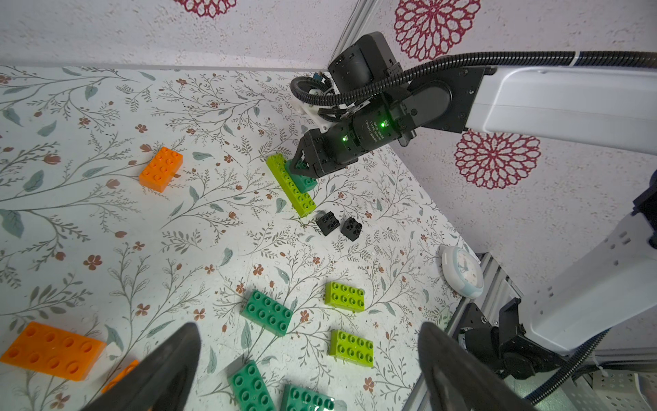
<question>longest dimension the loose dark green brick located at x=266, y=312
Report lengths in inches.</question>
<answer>around 2.5 inches</answer>
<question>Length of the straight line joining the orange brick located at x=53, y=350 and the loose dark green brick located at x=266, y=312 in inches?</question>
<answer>around 8.0 inches</answer>
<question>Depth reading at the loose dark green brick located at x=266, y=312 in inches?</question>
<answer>around 12.1 inches</answer>
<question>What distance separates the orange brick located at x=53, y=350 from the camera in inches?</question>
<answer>around 8.4 inches</answer>
